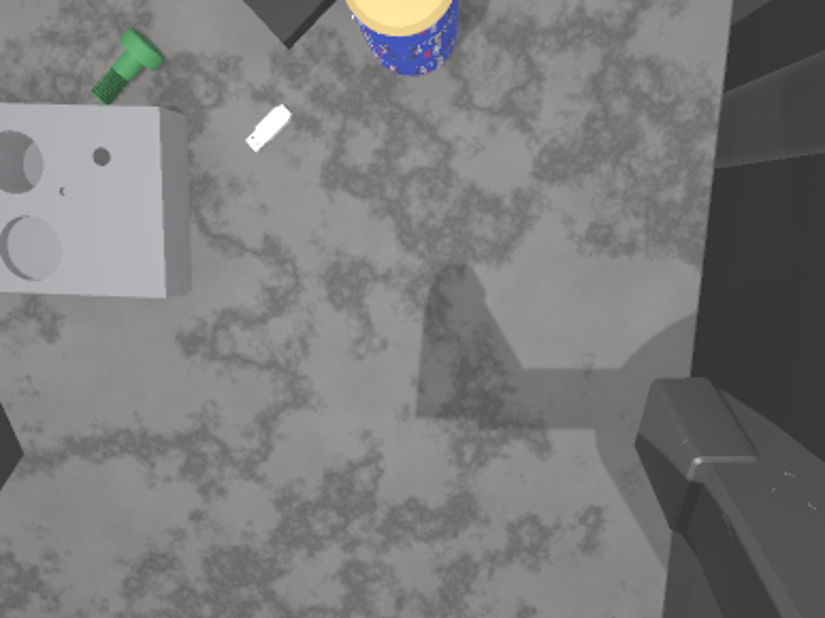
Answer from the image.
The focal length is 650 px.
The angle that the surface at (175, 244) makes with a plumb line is 0 deg.
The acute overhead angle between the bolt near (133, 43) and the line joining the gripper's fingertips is 44 deg.
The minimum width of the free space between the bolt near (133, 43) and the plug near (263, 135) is 0.080 meters.
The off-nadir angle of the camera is 10 deg.
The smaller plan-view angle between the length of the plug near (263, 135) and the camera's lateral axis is 43 deg.
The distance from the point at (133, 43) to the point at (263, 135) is 0.106 meters.
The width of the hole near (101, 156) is 0.013 meters.
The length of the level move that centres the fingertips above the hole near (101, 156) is 0.238 meters.
